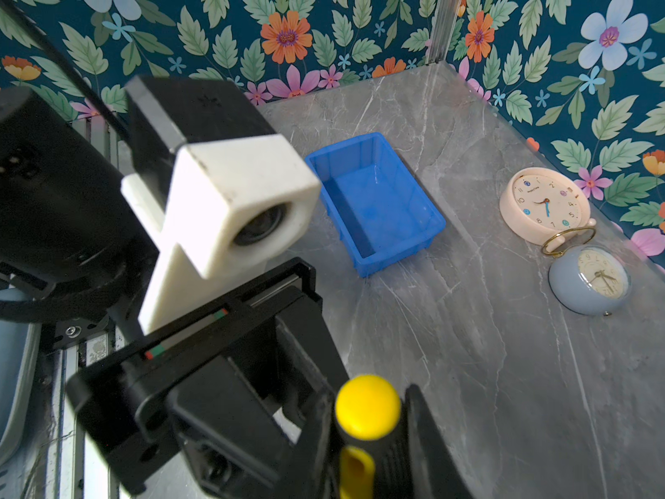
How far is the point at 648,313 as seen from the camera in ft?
1.12

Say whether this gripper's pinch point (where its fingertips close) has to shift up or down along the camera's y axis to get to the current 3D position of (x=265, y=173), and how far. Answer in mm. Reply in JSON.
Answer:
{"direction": "up", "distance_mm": 67}

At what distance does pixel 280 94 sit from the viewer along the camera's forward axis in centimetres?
64.9

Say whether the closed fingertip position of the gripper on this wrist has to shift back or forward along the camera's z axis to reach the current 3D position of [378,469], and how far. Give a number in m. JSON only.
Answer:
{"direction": "back", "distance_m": 0.032}

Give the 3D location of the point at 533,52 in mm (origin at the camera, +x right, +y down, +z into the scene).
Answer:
(364, -337, 458)

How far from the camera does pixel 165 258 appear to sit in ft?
0.28

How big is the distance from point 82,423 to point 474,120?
0.65 meters

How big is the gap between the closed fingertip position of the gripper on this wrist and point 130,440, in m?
0.08

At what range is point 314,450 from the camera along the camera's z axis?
6.2 cm

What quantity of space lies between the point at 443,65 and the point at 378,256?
56.2 cm

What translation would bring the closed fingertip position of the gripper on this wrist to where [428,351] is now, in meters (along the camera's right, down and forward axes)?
(0.110, 0.071, 0.245)

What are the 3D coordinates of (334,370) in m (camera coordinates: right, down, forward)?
(0.002, 0.047, 0.118)

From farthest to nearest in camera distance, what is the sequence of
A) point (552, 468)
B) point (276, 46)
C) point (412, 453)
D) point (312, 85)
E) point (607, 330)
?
point (312, 85), point (276, 46), point (607, 330), point (552, 468), point (412, 453)

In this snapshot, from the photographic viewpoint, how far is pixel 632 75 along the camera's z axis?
1.109 ft

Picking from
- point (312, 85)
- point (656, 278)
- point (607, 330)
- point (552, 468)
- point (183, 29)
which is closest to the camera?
point (552, 468)

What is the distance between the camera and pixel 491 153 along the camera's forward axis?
49.5cm

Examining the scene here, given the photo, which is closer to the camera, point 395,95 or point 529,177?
point 529,177

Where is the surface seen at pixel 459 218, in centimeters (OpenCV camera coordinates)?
(20.7, -4.7, 43.0)

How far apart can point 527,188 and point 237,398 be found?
48.0cm

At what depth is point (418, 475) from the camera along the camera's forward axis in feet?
0.18

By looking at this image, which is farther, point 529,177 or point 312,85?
point 312,85

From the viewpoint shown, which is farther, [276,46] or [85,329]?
[276,46]

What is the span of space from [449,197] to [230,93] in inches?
16.94

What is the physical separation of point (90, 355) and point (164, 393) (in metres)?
0.35

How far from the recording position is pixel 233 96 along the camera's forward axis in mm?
90

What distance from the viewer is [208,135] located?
7.5cm

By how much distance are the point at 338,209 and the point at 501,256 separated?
0.26 meters
